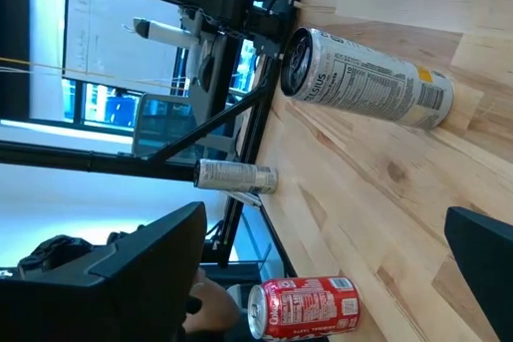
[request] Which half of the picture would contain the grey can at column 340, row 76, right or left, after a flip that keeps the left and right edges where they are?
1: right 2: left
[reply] 1: right
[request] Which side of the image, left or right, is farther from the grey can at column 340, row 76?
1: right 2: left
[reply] 2: left
